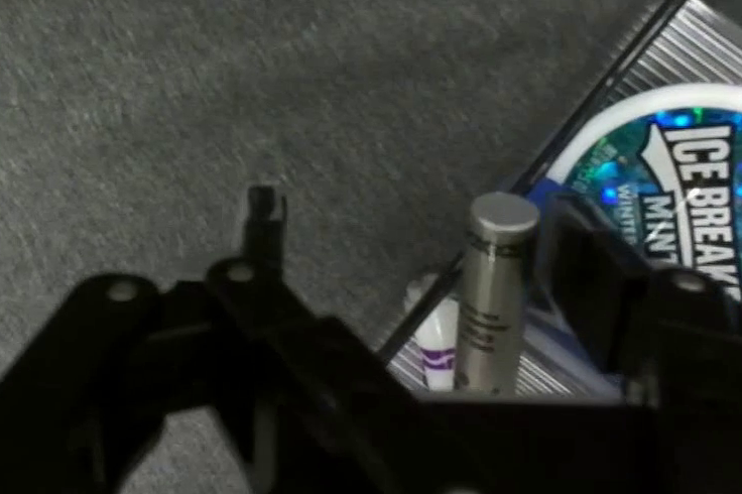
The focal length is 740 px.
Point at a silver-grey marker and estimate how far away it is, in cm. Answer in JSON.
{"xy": [491, 299], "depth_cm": 16.3}
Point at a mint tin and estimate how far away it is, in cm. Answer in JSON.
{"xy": [732, 199], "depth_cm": 18.5}
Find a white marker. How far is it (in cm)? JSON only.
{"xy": [436, 345], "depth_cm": 22.3}
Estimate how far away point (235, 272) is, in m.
0.121
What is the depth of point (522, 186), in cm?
22.5
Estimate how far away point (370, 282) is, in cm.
23.9
